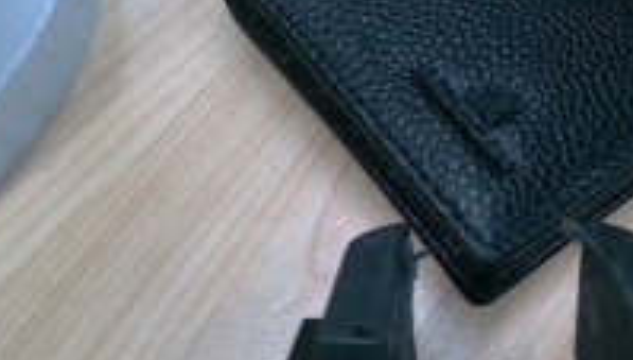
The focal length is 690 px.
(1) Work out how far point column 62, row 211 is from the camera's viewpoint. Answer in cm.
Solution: 14.3 cm
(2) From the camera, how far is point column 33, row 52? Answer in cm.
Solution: 14.7 cm
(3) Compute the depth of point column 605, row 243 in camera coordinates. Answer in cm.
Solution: 8.6 cm
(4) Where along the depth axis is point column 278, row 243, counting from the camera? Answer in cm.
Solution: 13.5 cm
